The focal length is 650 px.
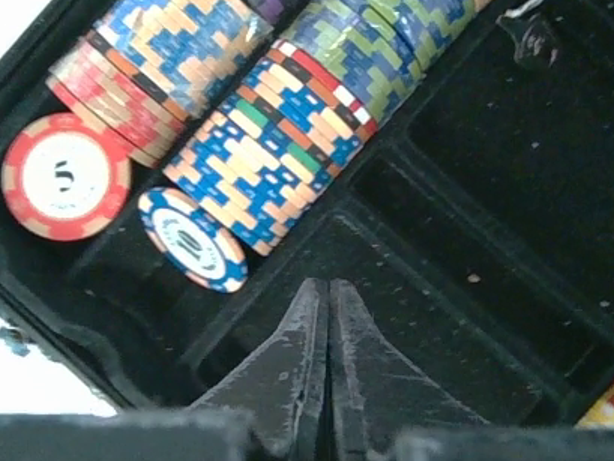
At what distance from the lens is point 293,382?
0.09 meters

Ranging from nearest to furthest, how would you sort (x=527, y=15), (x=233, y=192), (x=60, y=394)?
(x=233, y=192)
(x=527, y=15)
(x=60, y=394)

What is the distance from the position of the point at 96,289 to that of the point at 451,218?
0.384 feet

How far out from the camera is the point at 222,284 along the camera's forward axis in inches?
7.48

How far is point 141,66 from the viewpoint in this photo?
18.0 cm

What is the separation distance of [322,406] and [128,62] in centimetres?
12.9

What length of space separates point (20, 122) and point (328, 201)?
9.9cm

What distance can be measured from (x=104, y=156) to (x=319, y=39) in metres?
0.08

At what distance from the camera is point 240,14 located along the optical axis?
0.598 feet

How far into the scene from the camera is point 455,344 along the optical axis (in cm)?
21.4

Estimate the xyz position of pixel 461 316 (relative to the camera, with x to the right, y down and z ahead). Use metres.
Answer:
(0.050, 0.027, 0.206)

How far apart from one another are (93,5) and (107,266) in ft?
0.26

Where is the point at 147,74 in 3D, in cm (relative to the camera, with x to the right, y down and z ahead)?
(-4.4, -4.3, 18.0)

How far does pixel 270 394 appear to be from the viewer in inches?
3.26

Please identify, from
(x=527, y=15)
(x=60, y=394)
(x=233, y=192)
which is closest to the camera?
(x=233, y=192)

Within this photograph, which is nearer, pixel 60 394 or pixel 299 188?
pixel 299 188

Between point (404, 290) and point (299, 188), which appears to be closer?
point (299, 188)

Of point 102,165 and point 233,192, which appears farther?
point 102,165

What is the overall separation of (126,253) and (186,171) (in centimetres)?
4.3

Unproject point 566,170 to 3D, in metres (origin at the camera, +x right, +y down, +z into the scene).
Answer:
(0.087, -0.020, 0.211)

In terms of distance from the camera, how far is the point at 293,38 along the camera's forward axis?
182 millimetres

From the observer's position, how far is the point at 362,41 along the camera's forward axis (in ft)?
0.58

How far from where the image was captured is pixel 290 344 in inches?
4.03
